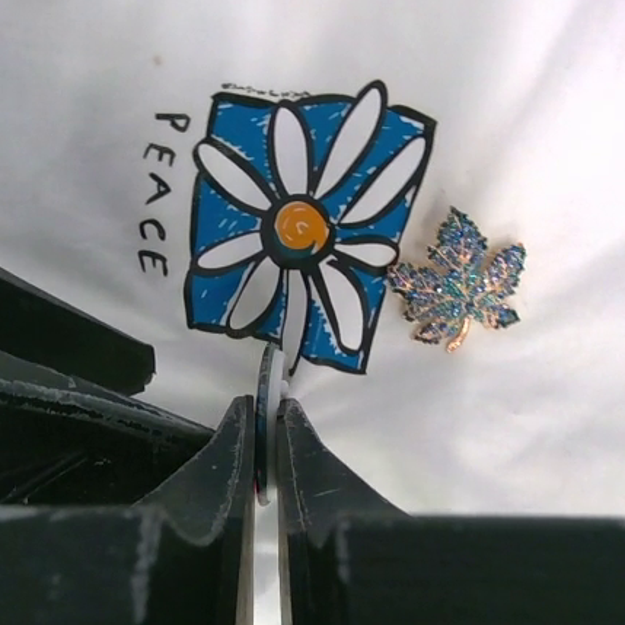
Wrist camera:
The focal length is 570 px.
1. Which way would you flick the glittery leaf-shaped pin, right or left from the camera's view, to widen its gap to the brooch?
Right
2. Going by the picture, should the glittery leaf-shaped pin be shifted left or right to make it less off-centre?
Left
